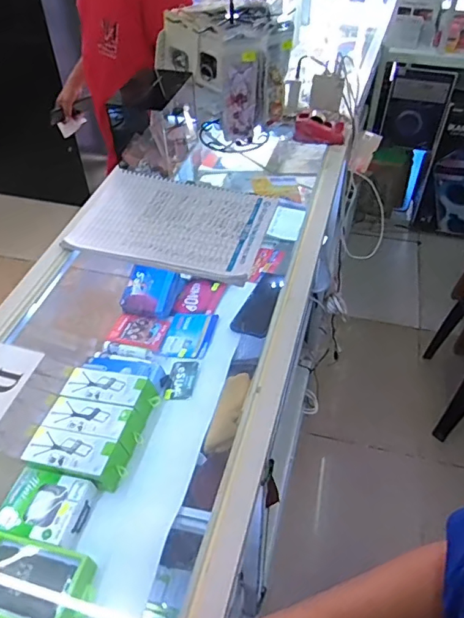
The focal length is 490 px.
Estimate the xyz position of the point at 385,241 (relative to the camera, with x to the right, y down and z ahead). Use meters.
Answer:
(0.777, -0.340, 2.469)

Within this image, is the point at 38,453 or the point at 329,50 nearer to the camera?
the point at 38,453

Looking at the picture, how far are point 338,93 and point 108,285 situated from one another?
2.034 ft

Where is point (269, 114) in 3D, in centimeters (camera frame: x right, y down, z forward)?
(6.9, -35.6, 89.3)

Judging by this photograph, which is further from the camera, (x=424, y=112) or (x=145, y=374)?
(x=424, y=112)

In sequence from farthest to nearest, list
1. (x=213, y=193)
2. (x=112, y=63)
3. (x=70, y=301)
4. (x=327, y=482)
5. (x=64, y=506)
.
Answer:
(x=327, y=482)
(x=112, y=63)
(x=70, y=301)
(x=213, y=193)
(x=64, y=506)

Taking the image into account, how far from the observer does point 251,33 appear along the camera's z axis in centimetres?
78.1

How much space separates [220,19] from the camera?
85.1 cm

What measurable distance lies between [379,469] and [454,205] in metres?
1.372

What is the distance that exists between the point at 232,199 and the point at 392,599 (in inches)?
24.06

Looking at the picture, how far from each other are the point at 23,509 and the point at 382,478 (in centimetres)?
123.3

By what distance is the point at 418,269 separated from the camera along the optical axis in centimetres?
239.9

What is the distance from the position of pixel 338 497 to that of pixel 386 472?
182 millimetres

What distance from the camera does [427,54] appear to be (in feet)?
7.140

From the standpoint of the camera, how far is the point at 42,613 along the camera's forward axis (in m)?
0.634

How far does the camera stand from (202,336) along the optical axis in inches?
37.43

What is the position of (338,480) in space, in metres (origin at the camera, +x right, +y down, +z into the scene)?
(0.354, 0.570, 1.624)

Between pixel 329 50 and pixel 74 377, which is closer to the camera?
pixel 74 377

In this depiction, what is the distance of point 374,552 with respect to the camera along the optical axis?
1.567 metres

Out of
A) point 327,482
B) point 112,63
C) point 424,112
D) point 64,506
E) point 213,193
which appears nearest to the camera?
point 64,506

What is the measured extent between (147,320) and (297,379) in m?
0.572

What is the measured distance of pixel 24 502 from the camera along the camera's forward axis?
75.1 cm

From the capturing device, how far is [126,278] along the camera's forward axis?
1028 millimetres
